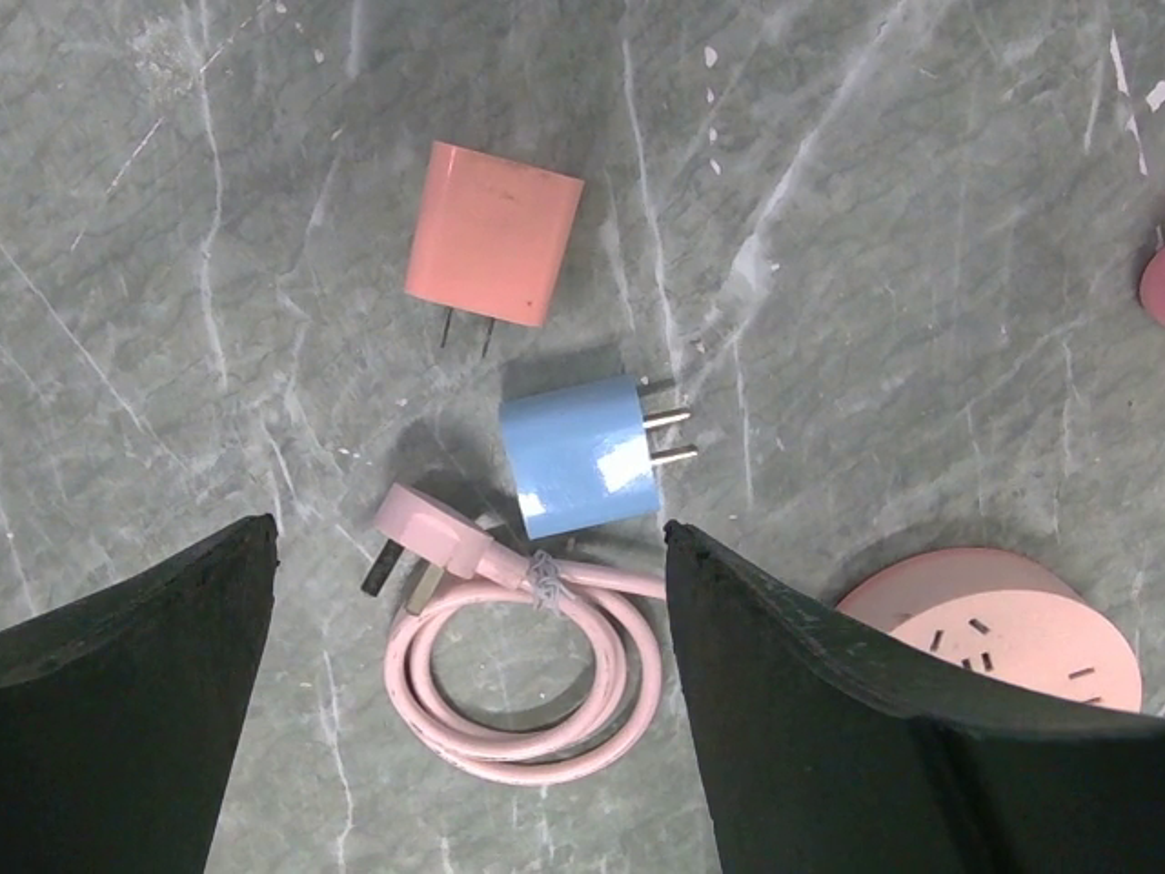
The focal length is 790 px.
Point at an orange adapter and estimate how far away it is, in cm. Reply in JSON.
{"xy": [494, 233], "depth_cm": 21.2}
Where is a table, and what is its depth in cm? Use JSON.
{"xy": [2, 272], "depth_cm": 24.7}
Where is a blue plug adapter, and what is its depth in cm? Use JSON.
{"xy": [572, 457], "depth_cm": 23.3}
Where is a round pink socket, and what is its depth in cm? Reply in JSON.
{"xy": [1007, 629], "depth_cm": 24.8}
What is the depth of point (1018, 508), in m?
0.265
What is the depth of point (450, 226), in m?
0.212
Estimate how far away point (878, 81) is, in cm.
22.2
